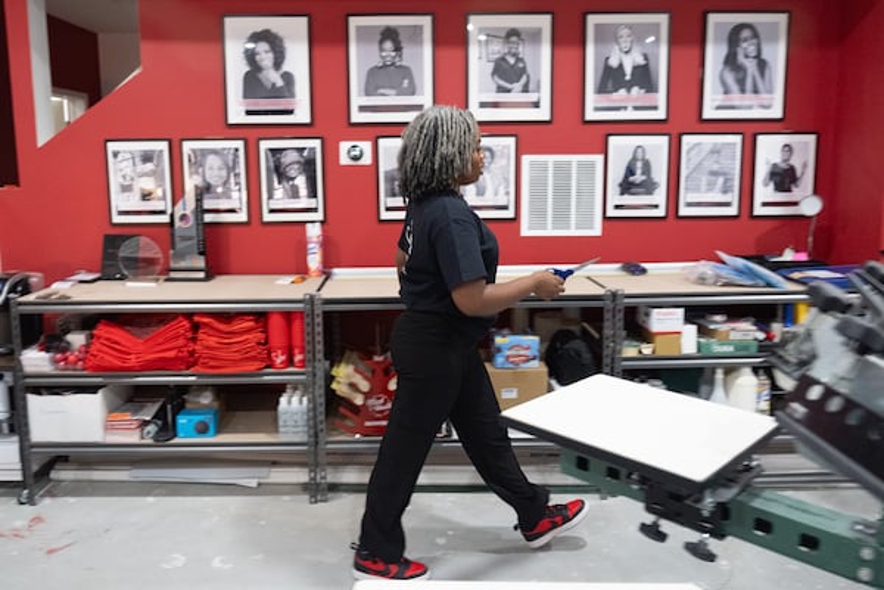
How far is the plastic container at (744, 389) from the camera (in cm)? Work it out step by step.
Edge pixels: (743, 366), (743, 409)
Real size ≈ 20.0 cm
Size in pixels = 409 − 366 = 43 px
Focal length ≈ 710 px
Distance from the camera = focal length × real size ÷ size in pixels = 710 × 20.0 ÷ 43 = 330.2 cm
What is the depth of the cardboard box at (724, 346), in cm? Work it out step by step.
Edge pixels: (697, 346), (759, 346)
Real size ≈ 28.7 cm
Size in pixels = 759 − 697 = 62 px
Distance from the camera = focal length × real size ÷ size in pixels = 710 × 28.7 ÷ 62 = 328.7 cm
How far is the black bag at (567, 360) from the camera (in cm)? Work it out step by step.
Edge pixels: (567, 328), (567, 385)
Real size ≈ 26.8 cm
Size in pixels = 385 − 328 = 57 px
Distance from the camera = focal length × real size ÷ size in pixels = 710 × 26.8 ÷ 57 = 333.8 cm
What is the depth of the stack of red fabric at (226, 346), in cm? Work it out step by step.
Edge pixels: (193, 347), (268, 347)
Real size ≈ 33.8 cm
Size in pixels = 268 − 193 = 75 px
Distance from the camera = focal length × real size ÷ size in pixels = 710 × 33.8 ÷ 75 = 320.0 cm
